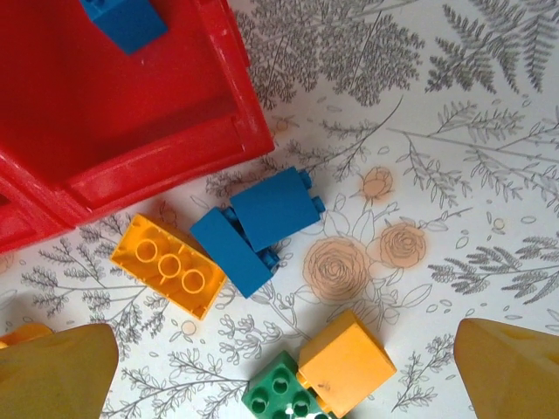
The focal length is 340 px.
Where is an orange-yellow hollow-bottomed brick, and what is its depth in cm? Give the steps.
Pixel: (166, 266)
Edges: (124, 232), (217, 294)
Size in pixels = √((217 - 124)² + (294 - 232)²) = 112 px
Actual size ≈ 6.3 cm
Distance from the camera = focal length · actual size / size in pixels = 340 · 6.3 / 112 = 19.1 cm
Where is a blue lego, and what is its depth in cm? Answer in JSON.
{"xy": [122, 22], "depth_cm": 19.1}
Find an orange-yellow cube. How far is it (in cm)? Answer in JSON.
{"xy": [345, 362], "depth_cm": 16.9}
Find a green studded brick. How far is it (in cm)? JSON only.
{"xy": [279, 397], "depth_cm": 18.3}
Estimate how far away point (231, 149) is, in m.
0.18
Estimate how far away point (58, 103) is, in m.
0.20
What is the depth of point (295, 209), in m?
0.17
